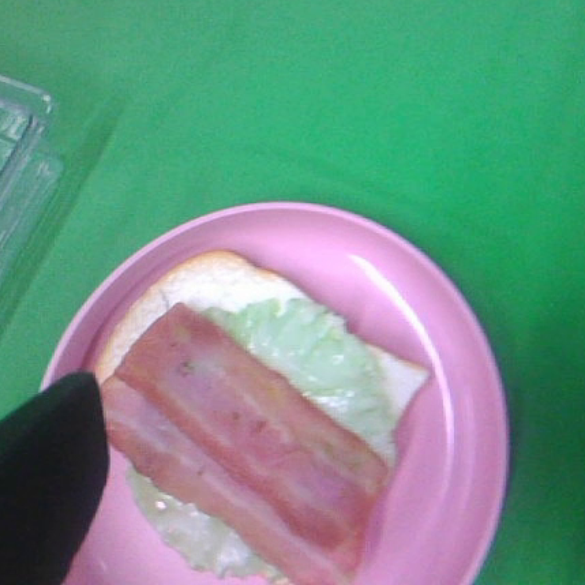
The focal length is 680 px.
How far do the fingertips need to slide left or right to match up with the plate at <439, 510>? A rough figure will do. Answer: 5 centimetres to the right
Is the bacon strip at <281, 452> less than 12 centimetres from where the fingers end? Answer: No
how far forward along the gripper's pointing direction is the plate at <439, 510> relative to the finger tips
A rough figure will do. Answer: 14 centimetres
